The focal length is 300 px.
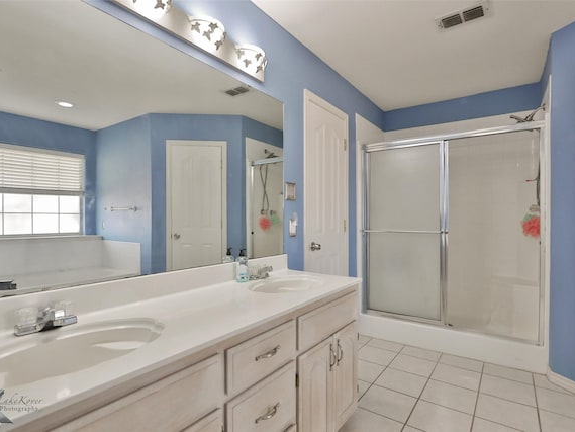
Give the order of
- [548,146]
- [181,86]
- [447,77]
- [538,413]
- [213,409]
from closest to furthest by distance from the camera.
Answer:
1. [213,409]
2. [181,86]
3. [538,413]
4. [548,146]
5. [447,77]

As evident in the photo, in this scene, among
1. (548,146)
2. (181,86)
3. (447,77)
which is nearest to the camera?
(181,86)

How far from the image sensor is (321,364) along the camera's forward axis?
1373 millimetres

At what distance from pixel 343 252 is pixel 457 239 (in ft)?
3.60

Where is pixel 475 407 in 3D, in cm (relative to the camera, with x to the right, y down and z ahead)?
(115, 116, 185)

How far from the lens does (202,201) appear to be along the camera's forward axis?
1.53 meters

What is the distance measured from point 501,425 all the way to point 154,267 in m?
2.03

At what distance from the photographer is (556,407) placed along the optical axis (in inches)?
72.6

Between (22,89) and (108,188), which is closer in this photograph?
(22,89)

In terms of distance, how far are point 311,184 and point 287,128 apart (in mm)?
458

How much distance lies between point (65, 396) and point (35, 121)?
0.89 m

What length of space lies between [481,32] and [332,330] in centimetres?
228

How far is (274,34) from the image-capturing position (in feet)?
6.57

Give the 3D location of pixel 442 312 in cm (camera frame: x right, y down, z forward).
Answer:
(143, 88, 280)

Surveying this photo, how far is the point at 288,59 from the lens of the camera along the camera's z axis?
2.12 m

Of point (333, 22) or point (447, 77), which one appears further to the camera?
point (447, 77)

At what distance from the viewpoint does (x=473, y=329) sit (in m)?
2.64

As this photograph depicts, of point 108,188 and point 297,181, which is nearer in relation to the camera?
point 108,188

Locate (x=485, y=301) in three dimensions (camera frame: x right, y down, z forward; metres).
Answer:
(1.81, 0.78, 2.77)

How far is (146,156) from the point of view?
1.36 meters

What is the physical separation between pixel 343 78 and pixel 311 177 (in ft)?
3.79

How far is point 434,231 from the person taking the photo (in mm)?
2850

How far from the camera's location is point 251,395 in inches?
39.6
